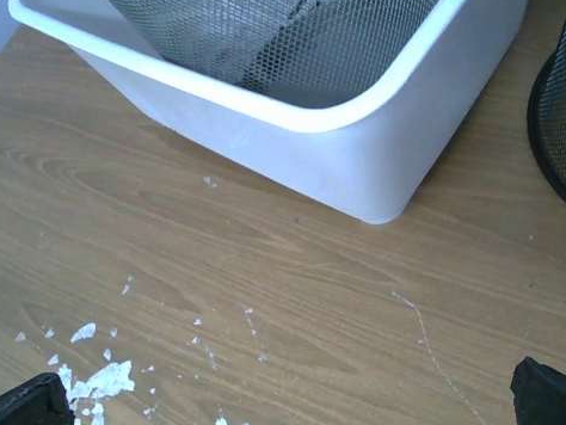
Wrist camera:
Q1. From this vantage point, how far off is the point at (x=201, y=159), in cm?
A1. 46.1 cm.

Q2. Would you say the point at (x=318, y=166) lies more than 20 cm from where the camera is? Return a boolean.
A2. True

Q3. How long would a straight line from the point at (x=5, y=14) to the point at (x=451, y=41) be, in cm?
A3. 74.0 cm

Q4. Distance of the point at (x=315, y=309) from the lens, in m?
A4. Approximately 0.349 m.

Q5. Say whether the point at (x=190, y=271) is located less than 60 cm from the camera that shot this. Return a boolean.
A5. True

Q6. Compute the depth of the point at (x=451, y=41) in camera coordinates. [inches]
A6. Roughly 9.6 in from the viewpoint.

